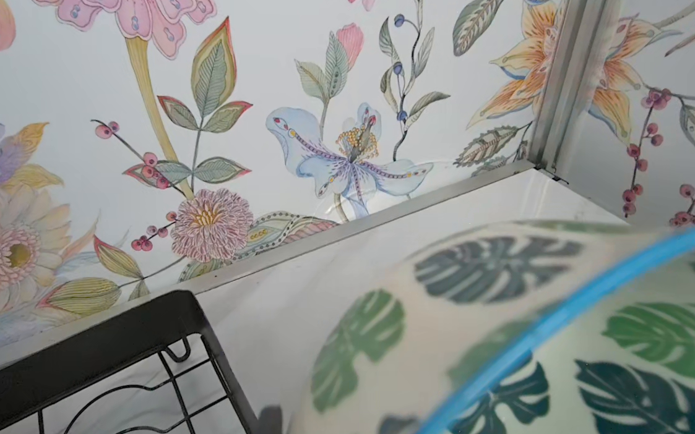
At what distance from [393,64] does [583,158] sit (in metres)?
0.309

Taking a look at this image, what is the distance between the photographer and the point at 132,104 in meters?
0.343

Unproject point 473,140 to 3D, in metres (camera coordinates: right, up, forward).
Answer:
(0.163, 0.098, 0.580)

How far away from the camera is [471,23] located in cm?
47.9

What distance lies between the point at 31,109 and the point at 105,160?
6.9 cm

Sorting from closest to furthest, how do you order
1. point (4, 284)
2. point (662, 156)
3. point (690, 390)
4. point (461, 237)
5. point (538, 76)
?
1. point (461, 237)
2. point (690, 390)
3. point (4, 284)
4. point (662, 156)
5. point (538, 76)

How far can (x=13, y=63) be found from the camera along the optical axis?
28.4cm

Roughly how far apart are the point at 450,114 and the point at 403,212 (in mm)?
129

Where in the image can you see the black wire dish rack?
[90,352]

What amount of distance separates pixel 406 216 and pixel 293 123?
6.67 inches

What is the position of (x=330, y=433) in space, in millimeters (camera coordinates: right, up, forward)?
(-3, -30, 64)

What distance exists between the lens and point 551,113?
58.3cm

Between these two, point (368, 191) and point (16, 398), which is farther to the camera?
point (368, 191)

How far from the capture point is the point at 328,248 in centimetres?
45.9

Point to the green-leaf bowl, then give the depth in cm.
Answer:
(606, 415), 12.5 cm

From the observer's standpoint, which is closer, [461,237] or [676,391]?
[461,237]

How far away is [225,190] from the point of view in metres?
0.432

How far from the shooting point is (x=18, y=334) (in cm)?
38.1

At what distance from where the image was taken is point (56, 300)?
38.6 cm
